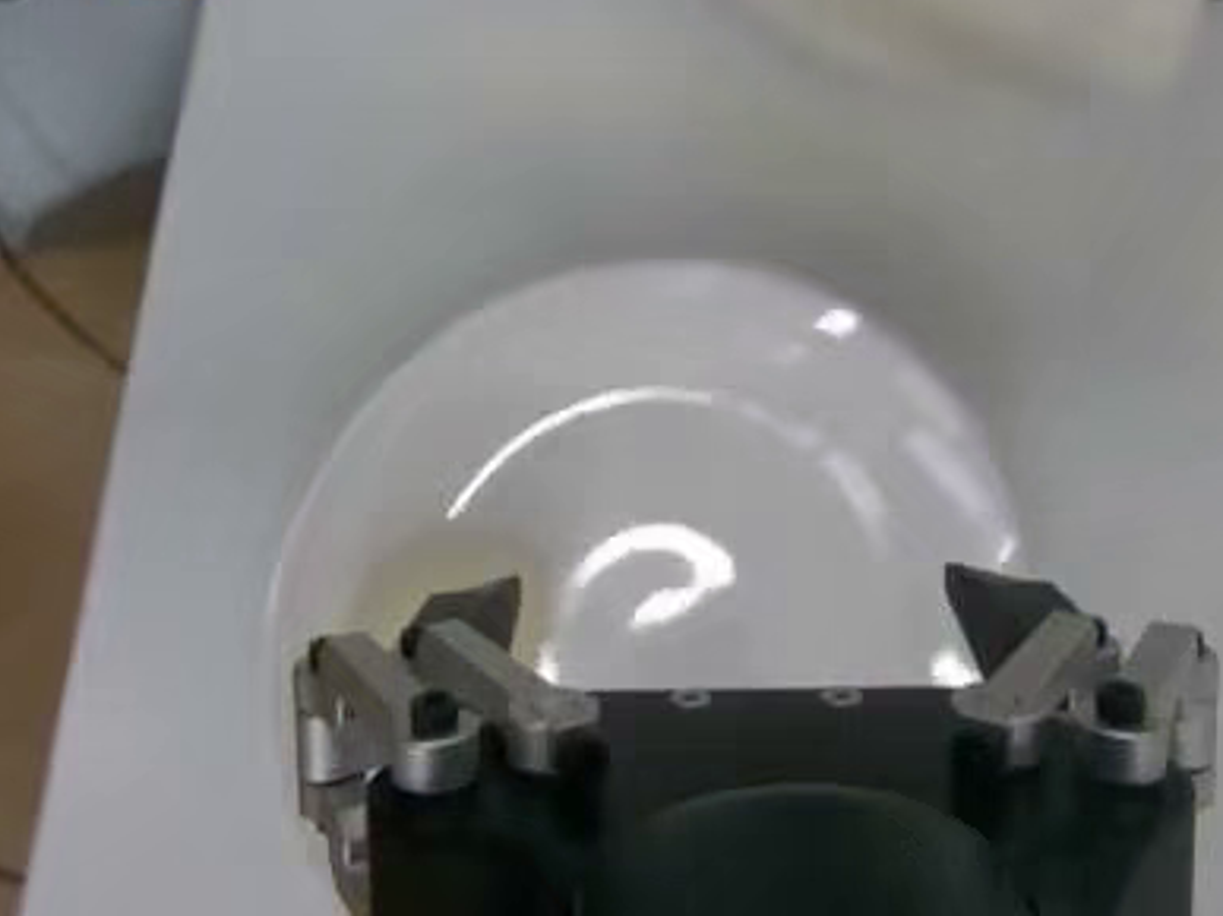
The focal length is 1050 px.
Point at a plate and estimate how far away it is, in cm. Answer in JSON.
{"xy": [655, 481], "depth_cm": 43.0}
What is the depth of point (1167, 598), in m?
0.486
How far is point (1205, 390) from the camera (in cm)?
48.8
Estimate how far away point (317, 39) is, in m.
0.406
